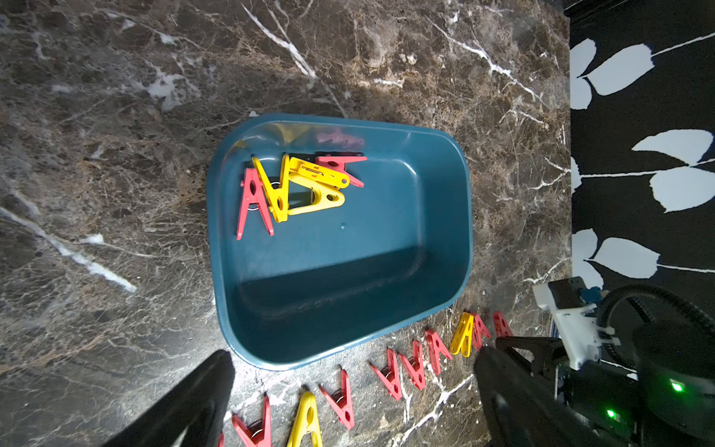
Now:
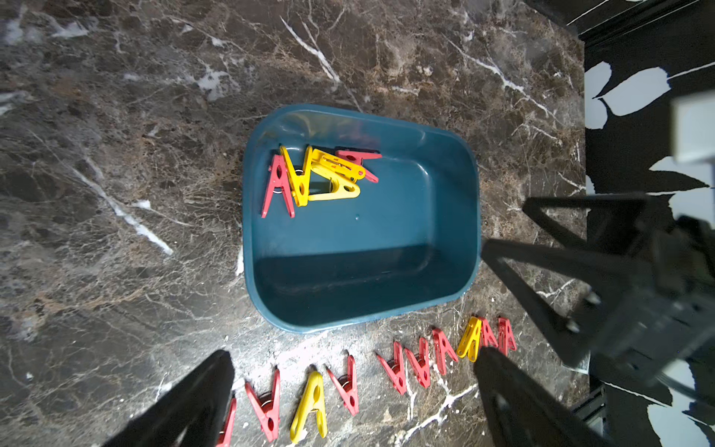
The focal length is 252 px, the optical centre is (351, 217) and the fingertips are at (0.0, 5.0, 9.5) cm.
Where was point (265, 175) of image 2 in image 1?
[237, 192]
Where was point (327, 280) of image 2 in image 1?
[315, 297]
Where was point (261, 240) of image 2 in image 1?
[237, 264]
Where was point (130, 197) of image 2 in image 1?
[77, 233]
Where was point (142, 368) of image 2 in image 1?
[112, 420]
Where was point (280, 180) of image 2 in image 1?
[254, 195]
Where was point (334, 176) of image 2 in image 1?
[316, 185]
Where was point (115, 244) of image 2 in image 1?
[64, 289]
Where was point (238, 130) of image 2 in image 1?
[202, 142]
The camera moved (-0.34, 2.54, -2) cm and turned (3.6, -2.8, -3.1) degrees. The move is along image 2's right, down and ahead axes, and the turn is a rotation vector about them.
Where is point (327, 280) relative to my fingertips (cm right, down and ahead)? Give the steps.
Same point in image 1: (315, 297)
Lens distortion: small
Without the rotation = (315, 297) rotated by (-3.6, 2.8, 3.1) degrees = (322, 312)
Disparity in y = 312 - 280 = 32 px
Pixels from centre = 312 - 217 = 95 px
Depth = (focal length × move down - pixels from centre × move ahead) / disparity = (252 × 2.54 - 95 × (-2)) / 32 = (640.08 - (-190)) / 32 = 830.08 / 32 = 25.9 cm
Right of the camera ≈ -2.5 cm
Down from the camera ≈ 6.1 cm
From the fingertips = (right, down, depth) - fingertips = (-2.5, 6.1, 25.9) - (0.0, 5.0, 9.5) = (-2.5, 1.1, 16.4) cm
Between the fingers? no
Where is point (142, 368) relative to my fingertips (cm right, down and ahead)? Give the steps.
Same point in image 1: (112, 420)
Lens distortion: small
Without the rotation = (112, 420) rotated by (-3.6, 2.8, 3.1) degrees = (112, 424)
Disparity in y = 424 - 368 = 56 px
Pixels from centre = 424 - 217 = 207 px
Depth = (focal length × move down - pixels from centre × move ahead) / disparity = (252 × 2.54 - 207 × (-2)) / 56 = (640.08 - (-414)) / 56 = 1054.08 / 56 = 18.8 cm
Right of the camera ≈ -15.7 cm
Down from the camera ≈ 10.7 cm
From the fingertips = (right, down, depth) - fingertips = (-15.7, 10.7, 18.8) - (0.0, 5.0, 9.5) = (-15.7, 5.7, 9.3) cm
Between the fingers? no
